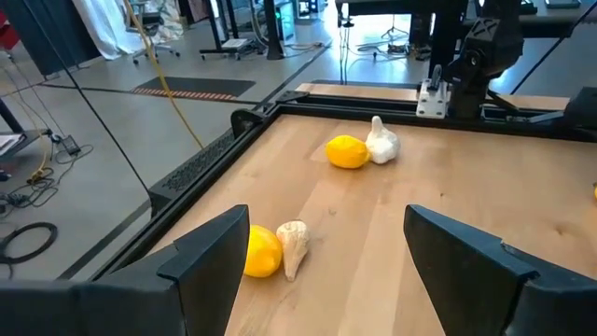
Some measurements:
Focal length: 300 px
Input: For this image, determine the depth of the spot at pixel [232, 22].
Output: ~14.9 feet
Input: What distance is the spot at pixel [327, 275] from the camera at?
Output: ~1.1 feet
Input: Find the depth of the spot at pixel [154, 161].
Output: ~7.2 feet
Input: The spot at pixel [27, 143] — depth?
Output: ~7.8 feet
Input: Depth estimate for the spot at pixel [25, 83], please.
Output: ~11.8 feet
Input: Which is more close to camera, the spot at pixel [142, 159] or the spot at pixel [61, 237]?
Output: the spot at pixel [61, 237]
